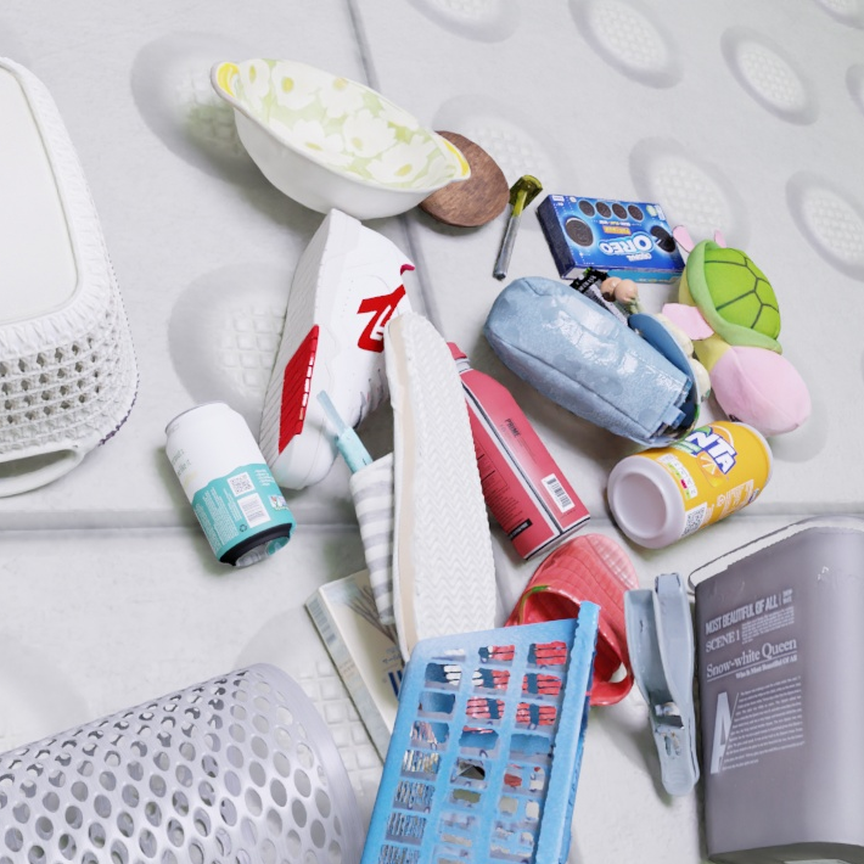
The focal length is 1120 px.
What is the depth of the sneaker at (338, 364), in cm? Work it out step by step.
Opposite edges: (370, 228), (292, 490)
True size across the line of sight ≈ 20.0 cm
Size in pixels = √((370 - 292)² + (490 - 228)²) = 273 px
Distance from the camera = focal length × true size / size in pixels = 1120 × 20.0 / 273 = 82.1 cm
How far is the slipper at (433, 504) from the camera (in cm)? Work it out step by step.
Opposite edges: (395, 313), (409, 658)
True size across the line of sight ≈ 23.5 cm
Size in pixels = √((409 - 395)² + (658 - 313)²) = 345 px
Distance from the camera = focal length × true size / size in pixels = 1120 × 23.5 / 345 = 76.3 cm
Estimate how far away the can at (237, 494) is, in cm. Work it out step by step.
Opposite edges: (191, 408), (266, 558)
True size across the line of sight ≈ 11.0 cm
Size in pixels = √((266 - 191)² + (558 - 408)²) = 168 px
Distance from the camera = focal length × true size / size in pixels = 1120 × 11.0 / 168 = 73.3 cm
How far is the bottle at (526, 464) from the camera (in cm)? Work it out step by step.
Opposite edges: (446, 343), (572, 532)
True size across the line of sight ≈ 17.5 cm
Size in pixels = √((572 - 446)² + (532 - 343)²) = 227 px
Distance from the camera = focal length × true size / size in pixels = 1120 × 17.5 / 227 = 86.3 cm
